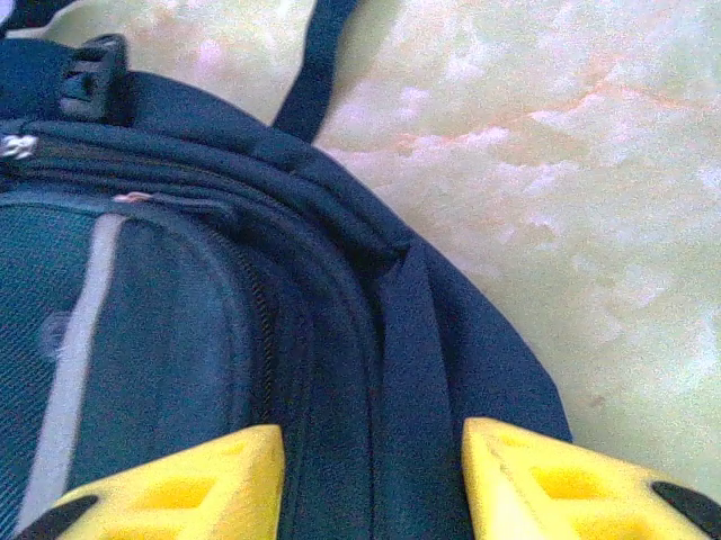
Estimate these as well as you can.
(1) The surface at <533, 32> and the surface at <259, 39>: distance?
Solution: I get 12.1 centimeters.
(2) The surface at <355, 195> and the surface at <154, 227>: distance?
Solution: I get 6.1 centimeters.
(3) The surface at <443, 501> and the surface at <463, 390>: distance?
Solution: I get 3.2 centimeters.
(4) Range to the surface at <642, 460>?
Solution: Somewhere near 12.6 centimeters.
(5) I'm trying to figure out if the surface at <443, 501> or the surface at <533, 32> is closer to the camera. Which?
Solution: The nearer one is the surface at <443, 501>.
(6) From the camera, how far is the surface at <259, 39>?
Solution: Looks like 20.2 centimeters.
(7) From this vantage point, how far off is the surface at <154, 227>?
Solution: I'd say 12.7 centimeters.
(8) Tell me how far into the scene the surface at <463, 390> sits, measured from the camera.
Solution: Approximately 11.7 centimeters.
